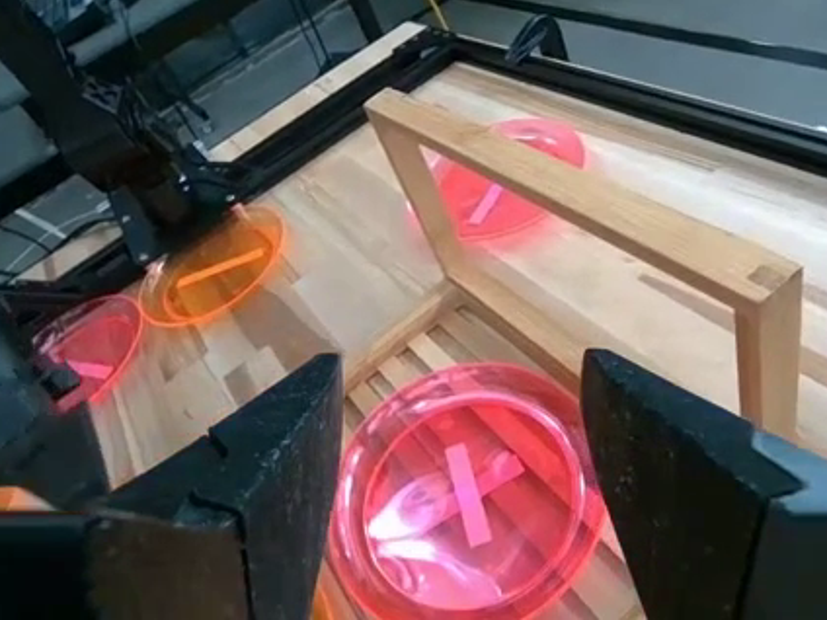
Distance from the jaw tips to the raised rail at <588, 211> along the approach axis in centimetres? Answer in a sentence.
Projected onto the approach axis, the distance from the fingertips to the raised rail at <588, 211> comes to 13.2 cm.
How far must I translate sideways so my jaws align with the raised rail at <588, 211> in centimetres? Answer in a sentence.
Measured left/right from the fingertips, the raised rail at <588, 211> sits 5.7 cm right.
